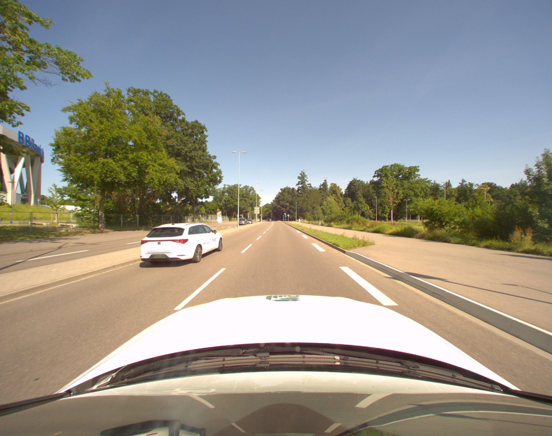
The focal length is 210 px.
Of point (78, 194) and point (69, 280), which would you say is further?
point (78, 194)

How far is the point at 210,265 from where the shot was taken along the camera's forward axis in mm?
7036

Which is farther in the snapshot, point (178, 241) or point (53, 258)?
point (53, 258)

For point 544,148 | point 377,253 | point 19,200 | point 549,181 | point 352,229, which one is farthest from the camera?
point 19,200

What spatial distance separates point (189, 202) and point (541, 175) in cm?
6527

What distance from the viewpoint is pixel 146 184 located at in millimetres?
25782

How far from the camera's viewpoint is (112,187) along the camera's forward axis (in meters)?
21.4

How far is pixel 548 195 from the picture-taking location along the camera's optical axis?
916 cm

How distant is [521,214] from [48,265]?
19699 millimetres

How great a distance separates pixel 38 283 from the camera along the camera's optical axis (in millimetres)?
4902

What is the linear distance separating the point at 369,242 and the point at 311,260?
428 centimetres

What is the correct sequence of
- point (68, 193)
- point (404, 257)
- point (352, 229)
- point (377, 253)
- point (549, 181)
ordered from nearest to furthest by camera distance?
1. point (404, 257)
2. point (377, 253)
3. point (549, 181)
4. point (352, 229)
5. point (68, 193)

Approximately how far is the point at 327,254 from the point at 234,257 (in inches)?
151

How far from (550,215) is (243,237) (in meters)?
17.4

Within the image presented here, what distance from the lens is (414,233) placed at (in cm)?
1502

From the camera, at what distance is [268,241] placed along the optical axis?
45.9 ft

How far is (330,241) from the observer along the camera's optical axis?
38.0 feet

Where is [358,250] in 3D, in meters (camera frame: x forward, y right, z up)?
(8.78, 3.33, -1.39)

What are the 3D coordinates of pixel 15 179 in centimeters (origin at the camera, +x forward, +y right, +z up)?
(5508, -7047, 983)

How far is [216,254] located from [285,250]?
10.2ft

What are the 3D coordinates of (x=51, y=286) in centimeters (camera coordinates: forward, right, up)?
(502, -555, -167)

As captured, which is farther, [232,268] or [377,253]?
[377,253]

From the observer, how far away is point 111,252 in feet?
35.1
